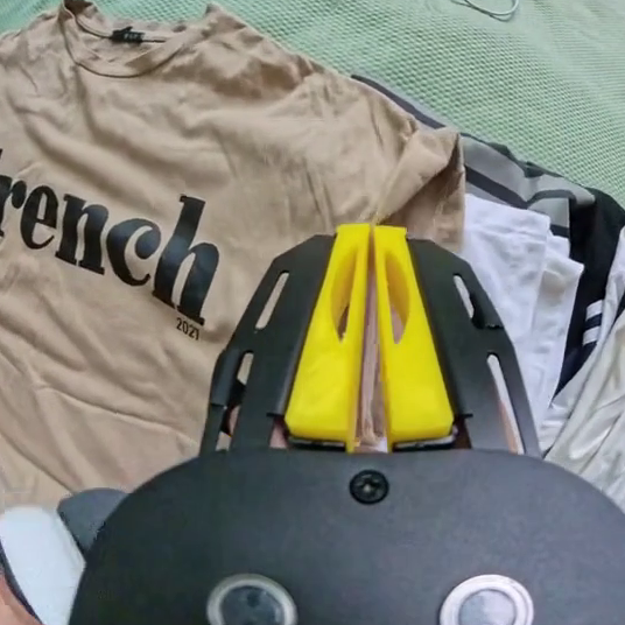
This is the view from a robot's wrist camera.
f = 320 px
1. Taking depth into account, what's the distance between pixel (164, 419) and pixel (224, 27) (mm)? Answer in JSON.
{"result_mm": 357}
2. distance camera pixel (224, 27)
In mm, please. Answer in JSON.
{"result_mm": 218}
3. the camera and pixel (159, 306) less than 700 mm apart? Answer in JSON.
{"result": true}
